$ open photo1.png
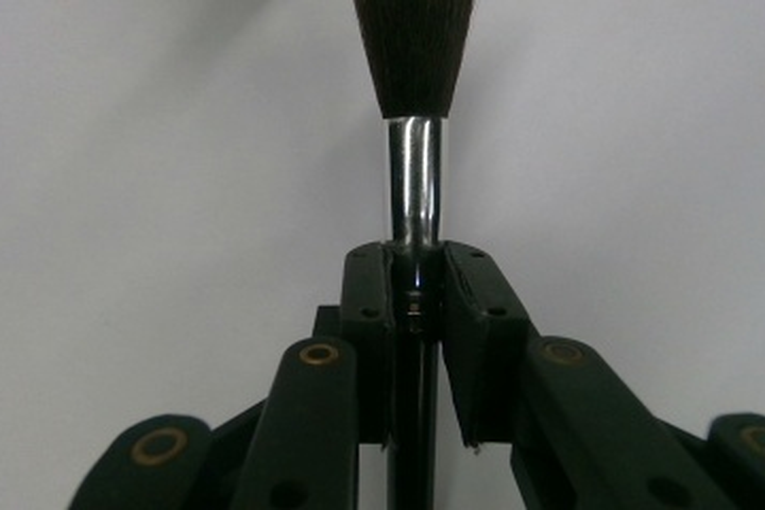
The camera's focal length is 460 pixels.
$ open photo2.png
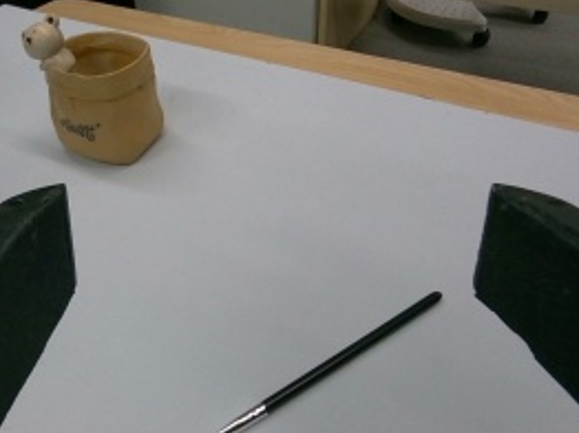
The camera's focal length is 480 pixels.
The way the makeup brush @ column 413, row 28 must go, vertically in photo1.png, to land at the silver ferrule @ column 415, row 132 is down.
